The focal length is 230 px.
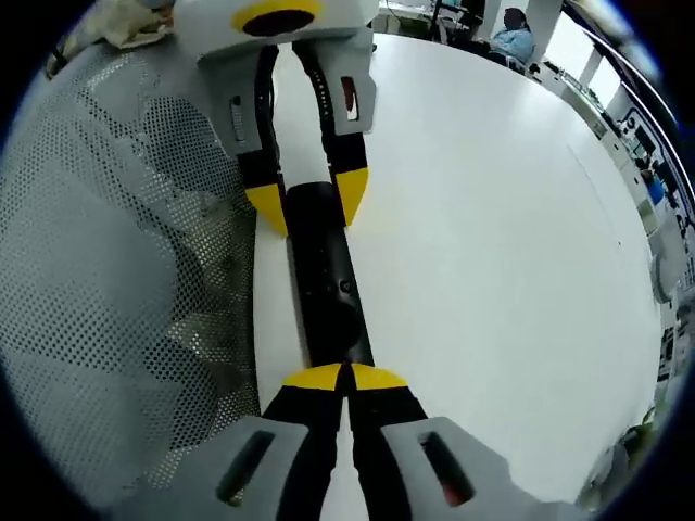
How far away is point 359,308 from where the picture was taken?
0.140 meters

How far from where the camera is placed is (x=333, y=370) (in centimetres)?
9.5

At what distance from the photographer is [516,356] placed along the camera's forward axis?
0.137m

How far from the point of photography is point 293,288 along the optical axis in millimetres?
155

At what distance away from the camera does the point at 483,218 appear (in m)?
0.180

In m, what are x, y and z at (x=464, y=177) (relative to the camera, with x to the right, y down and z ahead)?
(0.119, -0.084, 0.196)

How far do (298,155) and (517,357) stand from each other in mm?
267

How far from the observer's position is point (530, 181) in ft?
0.668

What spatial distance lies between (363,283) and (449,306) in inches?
2.58

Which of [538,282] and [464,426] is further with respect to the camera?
[538,282]

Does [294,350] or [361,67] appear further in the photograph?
[294,350]

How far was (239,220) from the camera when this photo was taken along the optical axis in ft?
0.563

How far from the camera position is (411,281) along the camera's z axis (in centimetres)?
15.9

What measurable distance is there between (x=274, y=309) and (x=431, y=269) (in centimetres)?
11.7

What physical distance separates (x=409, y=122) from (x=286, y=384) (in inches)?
10.83

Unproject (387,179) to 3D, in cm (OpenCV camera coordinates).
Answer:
(3.6, -7.2, 19.0)

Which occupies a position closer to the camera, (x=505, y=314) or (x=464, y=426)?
(x=464, y=426)
